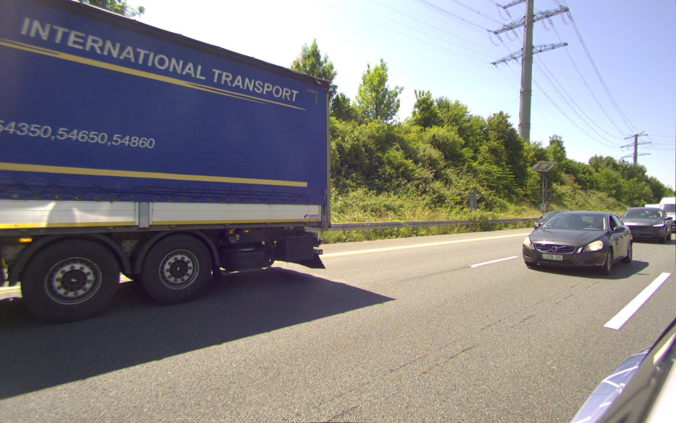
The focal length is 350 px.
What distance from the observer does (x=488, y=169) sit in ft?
119

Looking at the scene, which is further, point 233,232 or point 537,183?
point 537,183

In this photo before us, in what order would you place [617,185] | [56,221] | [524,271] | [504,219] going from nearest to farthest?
[56,221] < [524,271] < [504,219] < [617,185]

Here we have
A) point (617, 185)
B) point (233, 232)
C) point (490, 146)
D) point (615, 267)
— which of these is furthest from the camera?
point (617, 185)

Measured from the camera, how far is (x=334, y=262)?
946cm

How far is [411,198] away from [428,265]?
16155 mm

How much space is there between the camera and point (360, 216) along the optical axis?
17.2 m

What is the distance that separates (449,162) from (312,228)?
29.1 metres

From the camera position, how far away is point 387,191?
81.9 ft

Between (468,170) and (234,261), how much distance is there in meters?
32.0

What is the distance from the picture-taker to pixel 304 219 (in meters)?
6.82

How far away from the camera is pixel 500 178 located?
39286 millimetres

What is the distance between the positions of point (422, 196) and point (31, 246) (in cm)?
2310

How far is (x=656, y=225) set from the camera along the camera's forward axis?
16.0 m

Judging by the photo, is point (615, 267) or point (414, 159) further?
point (414, 159)

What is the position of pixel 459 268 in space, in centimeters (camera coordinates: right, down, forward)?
(311, 145, 861)

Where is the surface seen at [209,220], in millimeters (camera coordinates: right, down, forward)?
(-1978, 198, 5586)

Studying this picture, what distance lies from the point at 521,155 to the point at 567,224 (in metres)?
39.8

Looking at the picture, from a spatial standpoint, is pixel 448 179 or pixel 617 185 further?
pixel 617 185

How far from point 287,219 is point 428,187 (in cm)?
2157

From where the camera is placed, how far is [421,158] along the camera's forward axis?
97.6 ft

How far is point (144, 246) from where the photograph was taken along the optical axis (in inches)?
216

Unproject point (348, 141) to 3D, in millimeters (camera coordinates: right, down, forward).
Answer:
(1059, -4618, 25518)
